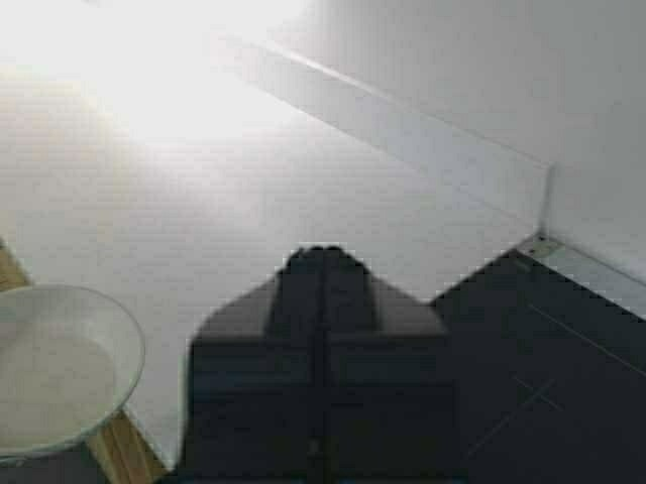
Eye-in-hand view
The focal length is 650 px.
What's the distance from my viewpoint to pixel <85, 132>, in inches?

44.3 in

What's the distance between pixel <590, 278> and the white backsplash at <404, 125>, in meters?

0.359 m

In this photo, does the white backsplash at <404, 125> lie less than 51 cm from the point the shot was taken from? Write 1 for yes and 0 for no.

0

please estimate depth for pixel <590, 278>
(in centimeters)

78.4 cm

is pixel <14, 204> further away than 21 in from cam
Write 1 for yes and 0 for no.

1

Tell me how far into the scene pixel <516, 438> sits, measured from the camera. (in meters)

0.594 m

